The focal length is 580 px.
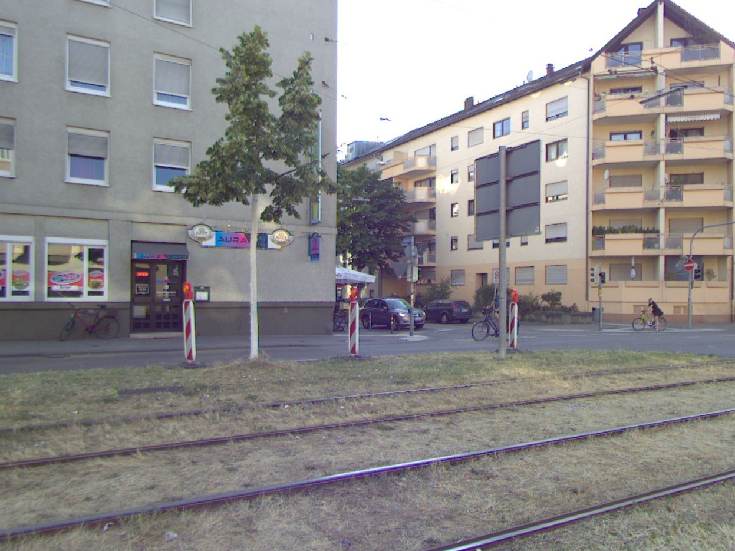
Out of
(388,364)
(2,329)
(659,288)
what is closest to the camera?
(388,364)

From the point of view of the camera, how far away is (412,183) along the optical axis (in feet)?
170

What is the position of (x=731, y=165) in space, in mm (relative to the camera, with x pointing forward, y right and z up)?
(35819, 22839, 6593)

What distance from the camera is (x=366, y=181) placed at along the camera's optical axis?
4857cm

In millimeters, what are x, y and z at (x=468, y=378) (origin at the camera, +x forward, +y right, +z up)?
(9140, 1610, -1575)

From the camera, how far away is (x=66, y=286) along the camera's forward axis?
712 inches

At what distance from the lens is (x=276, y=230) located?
2123cm

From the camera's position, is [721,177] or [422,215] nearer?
[721,177]

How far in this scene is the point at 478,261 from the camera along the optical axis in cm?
4653

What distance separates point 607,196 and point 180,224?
87.1 ft

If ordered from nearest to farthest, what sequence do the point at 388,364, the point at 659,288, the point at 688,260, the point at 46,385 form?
1. the point at 46,385
2. the point at 388,364
3. the point at 688,260
4. the point at 659,288

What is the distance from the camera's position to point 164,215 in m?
19.4

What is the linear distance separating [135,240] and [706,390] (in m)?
16.6

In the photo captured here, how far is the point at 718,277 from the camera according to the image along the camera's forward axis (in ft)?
114

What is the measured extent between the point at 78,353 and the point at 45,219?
572 centimetres

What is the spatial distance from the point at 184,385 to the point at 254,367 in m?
1.72

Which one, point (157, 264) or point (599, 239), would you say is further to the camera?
point (599, 239)

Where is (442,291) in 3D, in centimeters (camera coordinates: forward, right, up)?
(4605, 598, -123)

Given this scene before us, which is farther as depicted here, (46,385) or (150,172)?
(150,172)

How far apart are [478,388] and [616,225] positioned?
30.5 metres

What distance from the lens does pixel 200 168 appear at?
9240 mm

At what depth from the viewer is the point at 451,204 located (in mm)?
50180

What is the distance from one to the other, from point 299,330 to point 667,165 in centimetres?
2779
